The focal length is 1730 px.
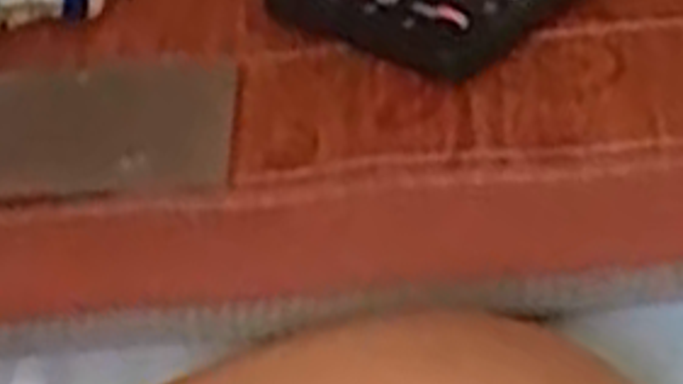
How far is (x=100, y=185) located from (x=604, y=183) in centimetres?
13.5

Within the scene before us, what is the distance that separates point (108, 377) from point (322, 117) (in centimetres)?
10.8

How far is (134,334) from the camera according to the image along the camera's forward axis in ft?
1.382

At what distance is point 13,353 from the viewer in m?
0.424

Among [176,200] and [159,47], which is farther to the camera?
[159,47]

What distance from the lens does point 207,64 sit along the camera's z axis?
0.512 m

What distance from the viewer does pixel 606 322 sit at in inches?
16.07

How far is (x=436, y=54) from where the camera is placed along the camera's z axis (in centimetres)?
49.0

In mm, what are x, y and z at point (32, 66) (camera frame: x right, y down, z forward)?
(-92, -37, 518)

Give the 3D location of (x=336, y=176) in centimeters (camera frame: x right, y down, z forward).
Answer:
(-0.1, -0.4, 45.5)

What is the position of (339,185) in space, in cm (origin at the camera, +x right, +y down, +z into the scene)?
(-0.1, -0.2, 45.2)

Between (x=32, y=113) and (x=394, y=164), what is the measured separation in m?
0.113

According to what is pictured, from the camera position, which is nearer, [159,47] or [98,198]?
[98,198]

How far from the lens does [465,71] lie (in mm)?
489

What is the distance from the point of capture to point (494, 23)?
1.626 ft

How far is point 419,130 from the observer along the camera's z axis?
18.27 inches

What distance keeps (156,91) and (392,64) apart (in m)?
0.068

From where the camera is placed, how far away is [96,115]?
0.494 metres

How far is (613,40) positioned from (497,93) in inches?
1.86

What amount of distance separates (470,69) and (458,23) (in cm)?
1.4
